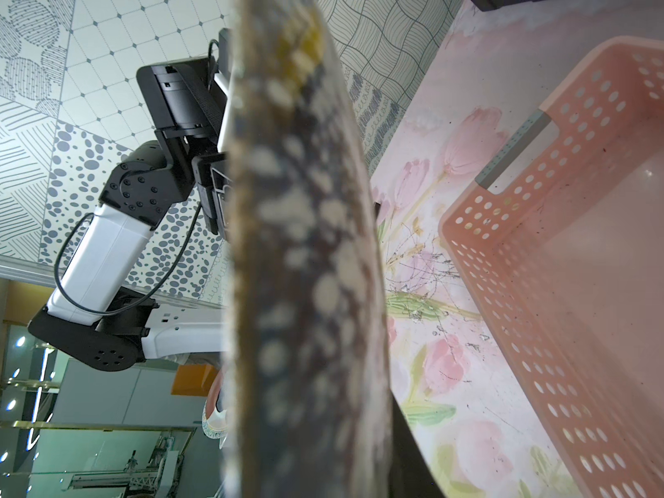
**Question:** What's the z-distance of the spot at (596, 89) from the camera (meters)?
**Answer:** approximately 0.227 m

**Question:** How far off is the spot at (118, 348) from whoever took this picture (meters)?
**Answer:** approximately 0.411 m

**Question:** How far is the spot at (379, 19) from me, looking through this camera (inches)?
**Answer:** approximately 22.6 in

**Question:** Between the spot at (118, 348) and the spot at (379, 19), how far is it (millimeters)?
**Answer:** approximately 721 mm

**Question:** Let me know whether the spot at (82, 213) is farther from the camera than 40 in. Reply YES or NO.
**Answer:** NO

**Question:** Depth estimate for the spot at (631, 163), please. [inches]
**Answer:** approximately 9.3 in

